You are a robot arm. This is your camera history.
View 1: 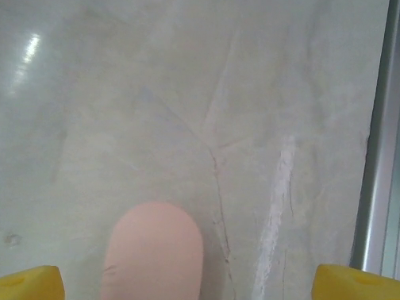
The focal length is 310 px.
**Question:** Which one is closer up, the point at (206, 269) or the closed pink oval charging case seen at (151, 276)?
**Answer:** The closed pink oval charging case seen at (151, 276) is closest.

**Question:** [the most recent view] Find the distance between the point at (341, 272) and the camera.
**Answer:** Its depth is about 8.3 cm.

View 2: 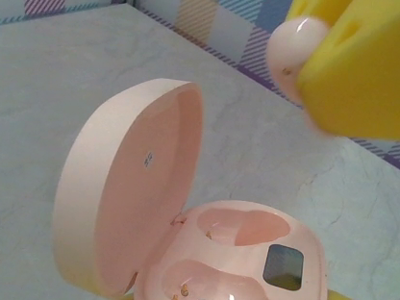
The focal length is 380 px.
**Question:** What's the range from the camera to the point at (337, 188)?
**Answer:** 55.3 cm or so.

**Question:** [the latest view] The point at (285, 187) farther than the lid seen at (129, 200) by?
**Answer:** 44.7 cm more distance.

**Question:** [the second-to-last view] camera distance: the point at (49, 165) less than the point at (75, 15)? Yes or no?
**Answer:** Yes

